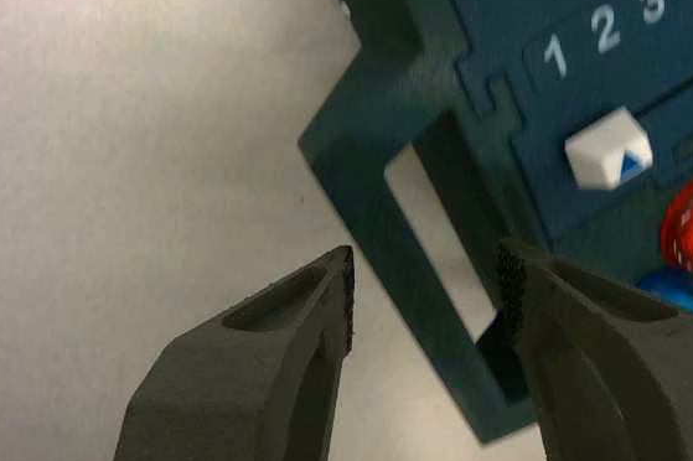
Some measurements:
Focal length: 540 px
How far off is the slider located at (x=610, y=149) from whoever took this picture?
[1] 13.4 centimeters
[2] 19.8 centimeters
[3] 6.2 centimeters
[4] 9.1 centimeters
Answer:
[1]
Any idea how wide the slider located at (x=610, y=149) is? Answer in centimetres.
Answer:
2.1 centimeters.
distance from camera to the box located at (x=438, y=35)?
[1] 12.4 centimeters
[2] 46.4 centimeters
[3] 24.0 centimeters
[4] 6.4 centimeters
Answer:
[1]
